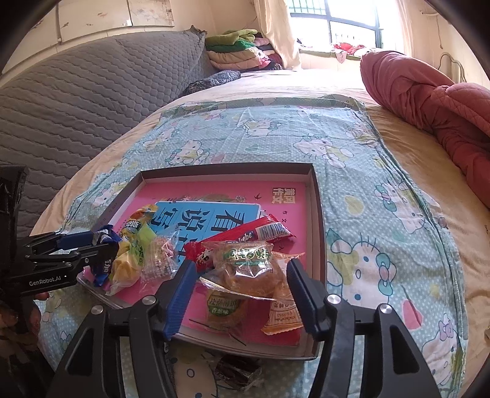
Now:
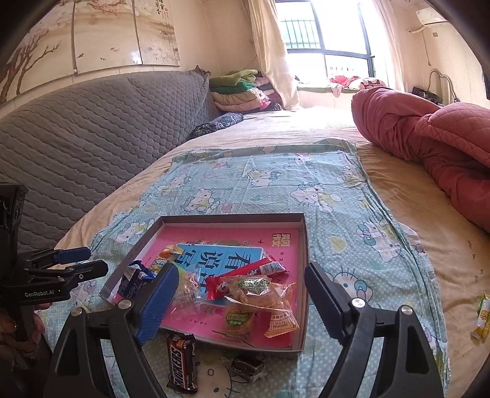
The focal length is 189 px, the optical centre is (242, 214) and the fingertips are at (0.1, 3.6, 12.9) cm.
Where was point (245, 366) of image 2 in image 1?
[234, 373]
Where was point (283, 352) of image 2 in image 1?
[289, 359]
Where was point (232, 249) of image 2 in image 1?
[221, 206]
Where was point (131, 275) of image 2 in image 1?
[96, 241]
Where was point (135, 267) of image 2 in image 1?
[103, 231]
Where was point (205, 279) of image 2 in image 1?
[185, 245]
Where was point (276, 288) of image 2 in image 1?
[279, 261]
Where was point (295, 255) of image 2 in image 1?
[303, 215]
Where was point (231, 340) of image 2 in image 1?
[215, 334]
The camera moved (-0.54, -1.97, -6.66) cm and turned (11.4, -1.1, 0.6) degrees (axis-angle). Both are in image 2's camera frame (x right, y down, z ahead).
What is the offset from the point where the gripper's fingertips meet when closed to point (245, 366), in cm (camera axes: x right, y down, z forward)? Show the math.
Match in image 1: (234, 373)
Lens distortion: large, but it mostly cancels out here
With the camera's turn undone = (234, 373) rotated by (-11.4, 1.1, -0.6) degrees = (239, 451)
Parallax in y = 451 − 366 = 85 px
Pixels from centre = 451 − 214 = 237 px
Depth = (focal length × move down − pixels from centre × move ahead) / parallax = (189 × (-1.97) − 237 × (-6.66)) / 85 = (-372.33 − (-1578.42)) / 85 = 1206.09 / 85 = 14.2 cm
Right of the camera ≈ 0.3 cm
Down from the camera ≈ 15.1 cm
From the fingertips = (right, down, depth) − fingertips = (0.3, 15.1, 14.2) − (0.1, 3.6, 12.9) = (0.2, 11.5, 1.3) cm
Between the fingers? no
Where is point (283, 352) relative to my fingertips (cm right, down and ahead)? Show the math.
Match in image 1: (289, 359)
Lens distortion: large, but it mostly cancels out here
With the camera's turn undone = (289, 359) rotated by (-11.4, 1.1, -0.6) degrees = (305, 431)
Parallax in y = 431 − 352 = 79 px
Pixels from centre = 431 − 214 = 217 px
Depth = (focal length × move down − pixels from centre × move ahead) / parallax = (189 × (-1.97) − 217 × (-6.66)) / 79 = (-372.33 − (-1445.22)) / 79 = 1072.89 / 79 = 13.6 cm
Right of the camera ≈ 3.8 cm
Down from the camera ≈ 12.7 cm
From the fingertips = (right, down, depth) − fingertips = (3.8, 12.7, 13.6) − (0.1, 3.6, 12.9) = (3.7, 9.1, 0.7) cm
Between the fingers? no
